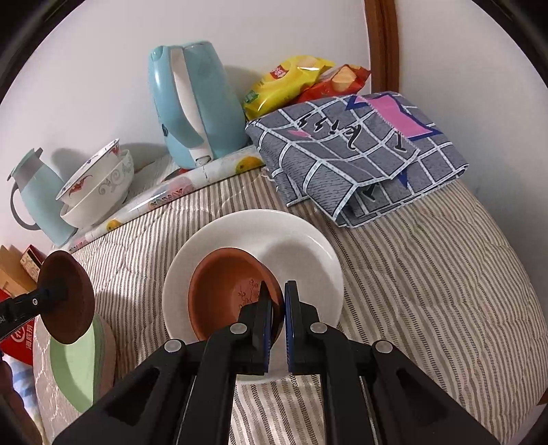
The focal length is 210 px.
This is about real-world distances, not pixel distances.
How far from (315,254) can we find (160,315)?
0.171 m

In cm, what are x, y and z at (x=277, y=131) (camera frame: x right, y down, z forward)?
(-0.1, -11.7, 22.3)

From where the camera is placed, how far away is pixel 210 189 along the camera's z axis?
28.7 cm

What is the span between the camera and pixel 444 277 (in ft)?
0.509

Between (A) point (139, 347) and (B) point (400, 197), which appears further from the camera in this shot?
(B) point (400, 197)

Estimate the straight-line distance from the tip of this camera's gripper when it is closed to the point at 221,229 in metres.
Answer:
0.068

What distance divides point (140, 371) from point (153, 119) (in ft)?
1.535

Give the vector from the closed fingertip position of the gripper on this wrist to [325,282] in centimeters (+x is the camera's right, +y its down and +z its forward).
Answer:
(2.9, -0.5, 0.2)

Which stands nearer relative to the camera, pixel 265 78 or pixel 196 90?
pixel 196 90

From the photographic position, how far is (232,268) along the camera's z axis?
129 millimetres

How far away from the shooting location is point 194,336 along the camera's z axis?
12.3 centimetres

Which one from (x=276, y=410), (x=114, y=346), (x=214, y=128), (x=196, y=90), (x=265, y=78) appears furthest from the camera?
(x=265, y=78)

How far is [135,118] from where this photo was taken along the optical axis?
1.062 feet

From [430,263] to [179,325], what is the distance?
22.2 cm

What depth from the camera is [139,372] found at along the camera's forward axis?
4.6 centimetres

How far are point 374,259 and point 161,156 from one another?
18.31 inches

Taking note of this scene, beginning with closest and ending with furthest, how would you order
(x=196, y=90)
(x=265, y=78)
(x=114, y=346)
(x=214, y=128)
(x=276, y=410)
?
(x=276, y=410), (x=114, y=346), (x=196, y=90), (x=214, y=128), (x=265, y=78)

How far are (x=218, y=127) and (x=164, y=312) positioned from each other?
0.850 feet

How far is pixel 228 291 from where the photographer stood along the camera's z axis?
0.130 m

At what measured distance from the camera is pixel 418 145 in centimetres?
21.8

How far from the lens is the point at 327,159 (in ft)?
0.616

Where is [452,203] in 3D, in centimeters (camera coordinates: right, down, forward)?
(22.6, -3.9, 20.3)

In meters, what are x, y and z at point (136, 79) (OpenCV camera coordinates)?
(-0.285, -0.308, 0.263)

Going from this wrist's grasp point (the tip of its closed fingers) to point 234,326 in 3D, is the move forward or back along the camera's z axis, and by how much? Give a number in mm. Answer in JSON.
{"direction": "back", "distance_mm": 52}

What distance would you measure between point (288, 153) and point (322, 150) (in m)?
0.037

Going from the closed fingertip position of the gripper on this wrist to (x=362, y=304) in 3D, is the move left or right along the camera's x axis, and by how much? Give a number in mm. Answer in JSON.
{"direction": "right", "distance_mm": 69}

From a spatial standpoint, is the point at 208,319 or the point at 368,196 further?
the point at 368,196
